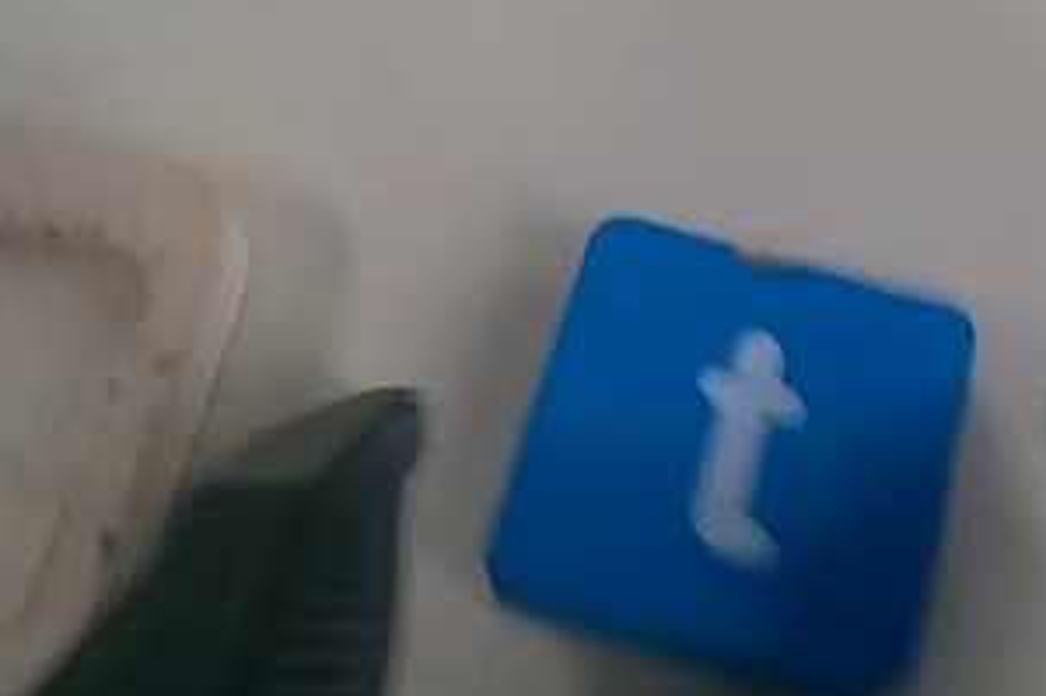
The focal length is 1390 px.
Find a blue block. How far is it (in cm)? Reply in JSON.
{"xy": [739, 463], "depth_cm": 10.0}
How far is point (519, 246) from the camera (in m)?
0.119
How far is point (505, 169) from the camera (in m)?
0.121
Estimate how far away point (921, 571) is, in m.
0.098
